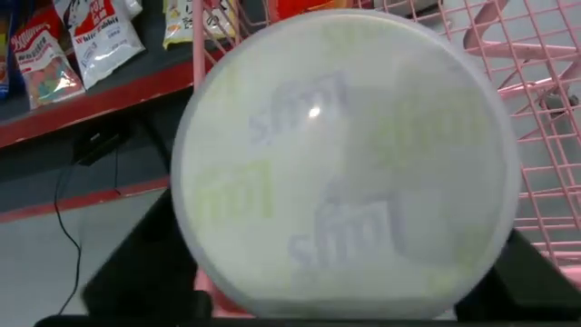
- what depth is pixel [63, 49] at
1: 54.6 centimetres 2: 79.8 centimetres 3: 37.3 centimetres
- 1
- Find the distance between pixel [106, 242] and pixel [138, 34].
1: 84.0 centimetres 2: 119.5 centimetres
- 1
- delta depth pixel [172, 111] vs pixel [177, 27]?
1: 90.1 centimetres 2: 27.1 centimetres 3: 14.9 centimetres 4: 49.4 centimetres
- 4
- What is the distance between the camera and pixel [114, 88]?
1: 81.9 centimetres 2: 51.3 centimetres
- 2
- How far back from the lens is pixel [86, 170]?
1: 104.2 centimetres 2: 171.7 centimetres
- 1
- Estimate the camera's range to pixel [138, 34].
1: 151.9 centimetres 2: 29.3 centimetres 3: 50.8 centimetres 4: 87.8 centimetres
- 3
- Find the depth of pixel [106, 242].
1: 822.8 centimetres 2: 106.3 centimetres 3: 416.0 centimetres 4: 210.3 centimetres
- 2
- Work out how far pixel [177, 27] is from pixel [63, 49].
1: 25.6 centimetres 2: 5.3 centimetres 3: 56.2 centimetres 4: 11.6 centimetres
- 1
